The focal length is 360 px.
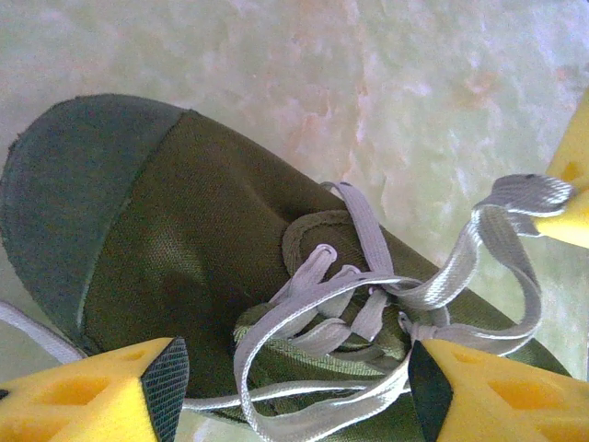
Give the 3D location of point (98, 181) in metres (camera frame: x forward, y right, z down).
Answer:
(0.116, -0.063, -0.013)

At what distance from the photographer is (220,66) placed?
0.626 ft

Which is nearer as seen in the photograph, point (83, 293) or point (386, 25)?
point (83, 293)

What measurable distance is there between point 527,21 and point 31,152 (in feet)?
1.45

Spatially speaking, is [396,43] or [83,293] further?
[396,43]

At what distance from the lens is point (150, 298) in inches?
4.65

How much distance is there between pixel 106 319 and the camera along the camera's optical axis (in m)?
0.11

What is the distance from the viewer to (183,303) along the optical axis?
123 millimetres

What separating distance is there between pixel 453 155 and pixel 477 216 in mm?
170

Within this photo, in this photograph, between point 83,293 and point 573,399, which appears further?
point 83,293

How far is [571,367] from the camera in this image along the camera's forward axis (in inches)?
10.34

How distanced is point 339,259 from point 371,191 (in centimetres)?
9.6

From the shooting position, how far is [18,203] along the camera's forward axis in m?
0.11

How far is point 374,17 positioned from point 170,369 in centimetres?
26.2

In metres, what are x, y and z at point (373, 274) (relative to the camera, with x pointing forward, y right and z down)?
(0.115, 0.025, 0.017)

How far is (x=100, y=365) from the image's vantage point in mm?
73

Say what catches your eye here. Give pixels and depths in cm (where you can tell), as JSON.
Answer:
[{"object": "olive sneaker", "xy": [175, 239], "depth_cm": 12.2}, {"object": "desk", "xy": [414, 83], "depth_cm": 25.9}, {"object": "laces", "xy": [322, 304]}]

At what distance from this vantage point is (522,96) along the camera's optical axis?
0.32 metres
